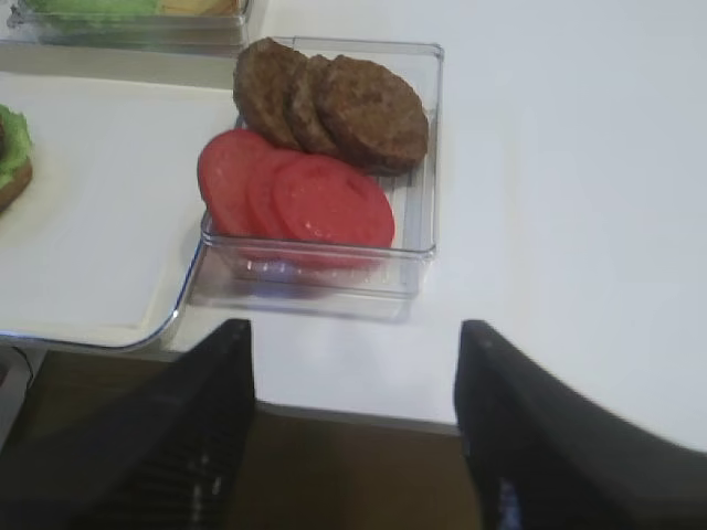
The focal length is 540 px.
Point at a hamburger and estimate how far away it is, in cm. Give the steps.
Position in the image: (16, 144)
Endpoints: (16, 114), (16, 198)
Size in pixels = 198 - 114 = 84 px
True size ≈ 6.3 cm
Distance = focal length * true size / size in pixels = 540 * 6.3 / 84 = 40.5 cm
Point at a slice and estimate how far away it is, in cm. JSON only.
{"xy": [232, 157], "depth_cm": 32.4}
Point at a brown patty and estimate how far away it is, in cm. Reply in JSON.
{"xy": [266, 66], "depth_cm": 37.3}
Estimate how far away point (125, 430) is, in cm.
7.2
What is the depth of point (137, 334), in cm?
31.1
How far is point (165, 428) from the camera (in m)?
0.072
